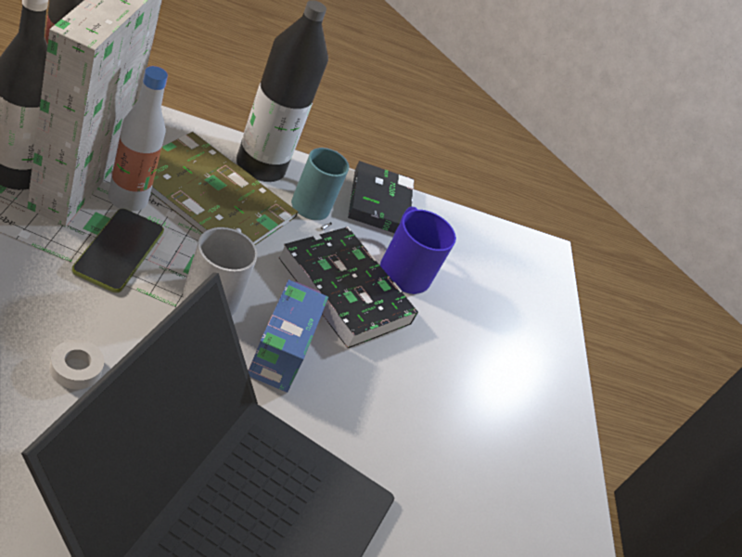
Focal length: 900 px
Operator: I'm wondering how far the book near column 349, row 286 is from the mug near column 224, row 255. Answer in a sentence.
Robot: They're about 0.20 m apart.
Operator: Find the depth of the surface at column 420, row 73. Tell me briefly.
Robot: About 3.75 m.
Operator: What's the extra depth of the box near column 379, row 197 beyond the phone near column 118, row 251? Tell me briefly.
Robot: Just about 0.27 m.
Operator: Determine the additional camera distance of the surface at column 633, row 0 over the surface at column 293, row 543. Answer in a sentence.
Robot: The surface at column 633, row 0 is farther by 2.20 m.
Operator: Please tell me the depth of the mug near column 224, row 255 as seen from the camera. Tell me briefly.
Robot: 1.28 m, roughly.
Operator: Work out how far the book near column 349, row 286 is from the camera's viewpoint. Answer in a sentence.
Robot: Its depth is about 1.36 m.
